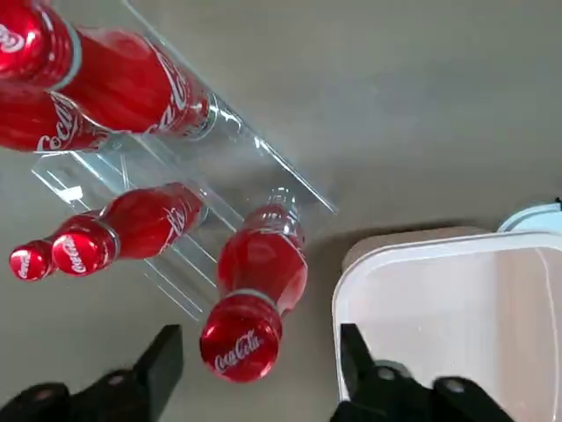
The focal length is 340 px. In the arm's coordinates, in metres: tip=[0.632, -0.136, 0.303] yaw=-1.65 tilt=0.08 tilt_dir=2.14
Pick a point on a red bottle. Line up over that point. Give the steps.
Red bottle: pixel (143, 221)
Spot straight below the gripper: (263, 331)
Error right in the picture ≈ -0.091 m
Error up in the picture ≈ 0.036 m
Picture right, in the arm's axes = (cos(yaw), sin(yaw)) = (cos(-1.65), sin(-1.65)) = (-0.079, -0.997)
Picture up, in the arm's axes = (-sin(yaw), cos(yaw)) = (0.997, -0.079)
Move = error right × picture right + error up × picture up = -0.091 × (-0.079, -0.997) + 0.036 × (0.997, -0.079) = (0.043, 0.088) m
Target = tip + move = (0.632, -0.136) + (0.043, 0.088) = (0.675, -0.048) m
Length of the move = √(0.043² + 0.088²) = 0.098 m
Lined up before the move (within 0.02 m)? 0.098 ≥ 0.02, so no
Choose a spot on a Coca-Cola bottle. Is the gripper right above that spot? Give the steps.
Coca-Cola bottle: pixel (262, 264)
Spot straight below the gripper: (263, 331)
Error right in the picture ≈ -0.001 m
Error up in the picture ≈ 0.029 m
Picture right, in the arm's axes = (cos(yaw), sin(yaw)) = (cos(-1.65), sin(-1.65)) = (-0.079, -0.997)
Picture up, in the arm's axes = (-sin(yaw), cos(yaw)) = (0.997, -0.079)
Move = error right × picture right + error up × picture up = -0.001 × (-0.079, -0.997) + 0.029 × (0.997, -0.079) = (0.029, -0.001) m
Target = tip + move = (0.632, -0.136) + (0.029, -0.001) = (0.661, -0.137) m
Length of the move = √(0.029² + (-0.001)²) = 0.029 m
Lined up (within 0.02 m)? 0.029 ≥ 0.02, so no
